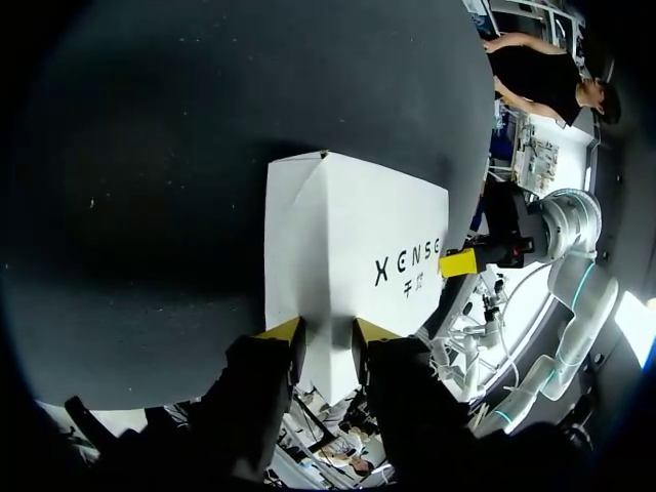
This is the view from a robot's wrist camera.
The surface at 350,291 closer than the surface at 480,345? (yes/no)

yes

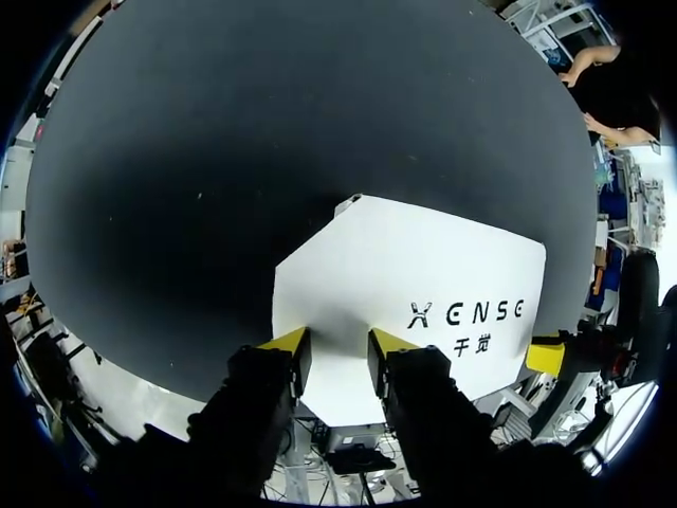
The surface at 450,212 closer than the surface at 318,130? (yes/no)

no

